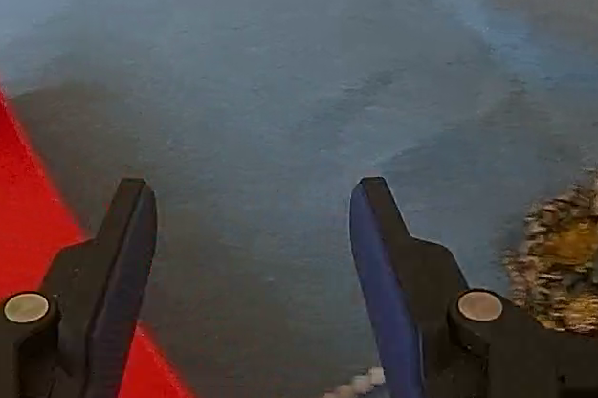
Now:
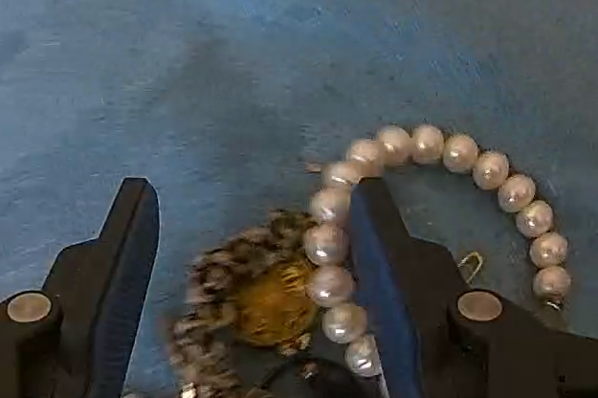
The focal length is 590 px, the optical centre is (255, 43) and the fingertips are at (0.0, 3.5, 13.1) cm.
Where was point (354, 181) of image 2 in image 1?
out of view
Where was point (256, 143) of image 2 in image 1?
[552, 152]
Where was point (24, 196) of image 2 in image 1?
[403, 176]
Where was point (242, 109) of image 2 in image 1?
[541, 132]
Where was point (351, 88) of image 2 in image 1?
out of view
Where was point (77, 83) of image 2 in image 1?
[433, 107]
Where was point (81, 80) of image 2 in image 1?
[436, 105]
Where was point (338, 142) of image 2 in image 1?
out of view
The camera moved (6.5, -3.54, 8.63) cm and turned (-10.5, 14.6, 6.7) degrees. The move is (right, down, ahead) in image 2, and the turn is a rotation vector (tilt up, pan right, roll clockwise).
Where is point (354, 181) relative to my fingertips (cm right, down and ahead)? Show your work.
In image 1: out of view, so can't triangulate
Depth by eye: about 13.8 cm
Right of the camera = (x - centre x) * depth / focal length = (354 - 255) * 13.8 / 590 = 2.3 cm
Down from the camera = (y - centre y) * depth / focal length = (181 - 43) * 13.8 / 590 = 3.2 cm
Offset = (right, down, depth) - fingertips = (2.3, 3.2, 13.8) - (0.0, 3.5, 13.1) = (2.3, -0.3, 0.7) cm
Between the fingers? maybe
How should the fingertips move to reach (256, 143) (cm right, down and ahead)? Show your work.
In image 1: (552, 152)
Lens distortion: too large to triangulate
Depth by eye: about 15.5 cm
Right of the camera = (x - centre x) * depth / focal length = (256 - 255) * 15.5 / 590 = 0.0 cm
Down from the camera = (y - centre y) * depth / focal length = (143 - 43) * 15.5 / 590 = 2.6 cm
Offset = (right, down, depth) - fingertips = (0.0, 2.6, 15.5) - (0.0, 3.5, 13.1) = (0.0, -0.9, 2.4) cm
Between the fingers? no
